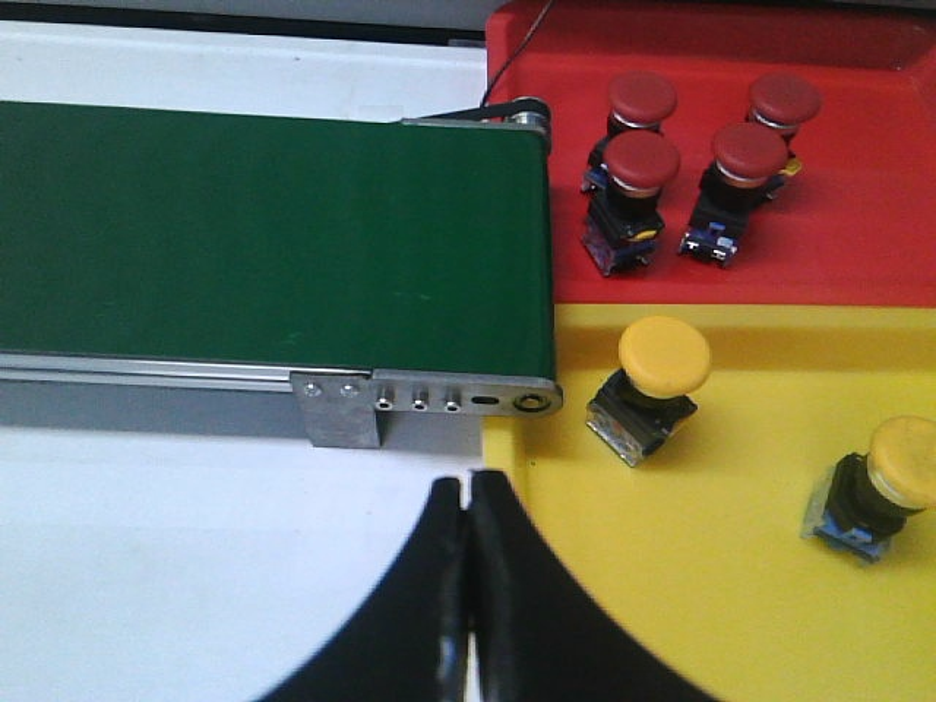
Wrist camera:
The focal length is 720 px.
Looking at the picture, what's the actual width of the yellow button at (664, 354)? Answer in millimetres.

36 mm

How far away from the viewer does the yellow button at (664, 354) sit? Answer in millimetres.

294 mm

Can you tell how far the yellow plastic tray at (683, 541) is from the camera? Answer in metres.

0.329 m

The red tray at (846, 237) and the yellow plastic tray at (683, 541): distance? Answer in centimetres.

22.6 cm

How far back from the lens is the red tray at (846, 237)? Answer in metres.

0.435 m

